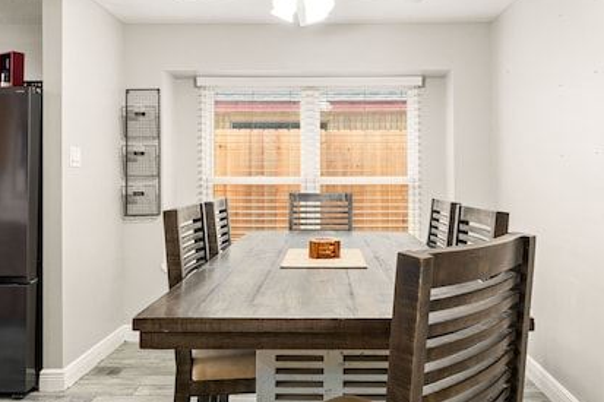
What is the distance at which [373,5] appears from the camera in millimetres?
3733

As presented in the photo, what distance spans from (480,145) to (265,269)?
270cm

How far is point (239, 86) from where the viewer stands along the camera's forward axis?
4521 mm

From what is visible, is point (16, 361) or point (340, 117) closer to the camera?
point (16, 361)

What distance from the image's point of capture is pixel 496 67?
404cm

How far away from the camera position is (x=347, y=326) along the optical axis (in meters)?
1.27

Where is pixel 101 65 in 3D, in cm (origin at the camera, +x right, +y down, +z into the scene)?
(-136, -93, 388)

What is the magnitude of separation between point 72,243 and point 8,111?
2.76ft

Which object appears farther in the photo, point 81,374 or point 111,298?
point 111,298

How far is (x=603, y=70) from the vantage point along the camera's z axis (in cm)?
244

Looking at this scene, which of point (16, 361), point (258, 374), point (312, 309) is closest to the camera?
point (312, 309)

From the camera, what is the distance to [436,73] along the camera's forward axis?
4.36 m

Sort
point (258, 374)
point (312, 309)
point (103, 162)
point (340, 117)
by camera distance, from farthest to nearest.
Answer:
1. point (340, 117)
2. point (103, 162)
3. point (258, 374)
4. point (312, 309)

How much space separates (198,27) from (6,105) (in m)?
1.63

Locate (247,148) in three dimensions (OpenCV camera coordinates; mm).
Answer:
(-444, -439, 4684)

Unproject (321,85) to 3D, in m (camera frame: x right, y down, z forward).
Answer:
(0.16, -0.93, 4.51)

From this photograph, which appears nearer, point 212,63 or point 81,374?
point 81,374

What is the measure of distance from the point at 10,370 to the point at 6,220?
0.82 metres

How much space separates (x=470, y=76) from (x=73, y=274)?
10.1 feet

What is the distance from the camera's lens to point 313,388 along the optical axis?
170cm

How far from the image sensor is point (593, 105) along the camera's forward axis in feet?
8.34

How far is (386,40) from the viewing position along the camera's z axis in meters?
4.21

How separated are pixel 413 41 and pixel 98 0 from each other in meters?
2.23
